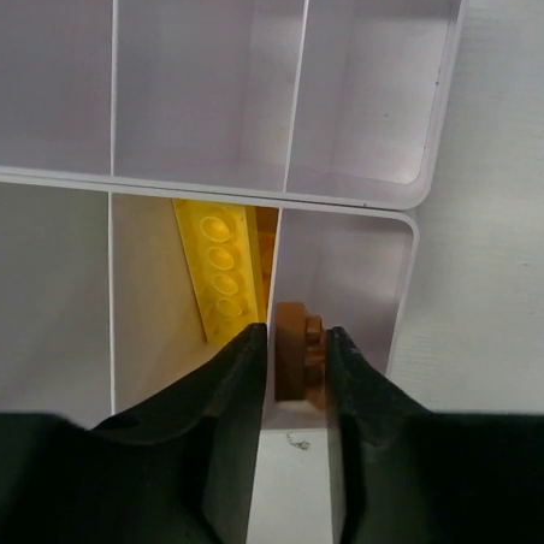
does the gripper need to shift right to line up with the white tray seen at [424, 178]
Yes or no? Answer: yes
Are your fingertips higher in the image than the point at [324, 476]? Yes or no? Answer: yes
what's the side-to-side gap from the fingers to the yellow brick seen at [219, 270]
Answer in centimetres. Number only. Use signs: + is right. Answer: -3.5
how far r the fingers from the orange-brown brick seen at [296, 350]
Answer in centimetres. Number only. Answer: 1.0
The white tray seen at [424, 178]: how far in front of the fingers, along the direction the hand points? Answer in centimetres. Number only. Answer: 6.9
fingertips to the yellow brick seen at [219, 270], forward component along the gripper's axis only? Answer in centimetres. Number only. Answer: 5.5
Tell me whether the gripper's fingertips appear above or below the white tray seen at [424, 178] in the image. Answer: below
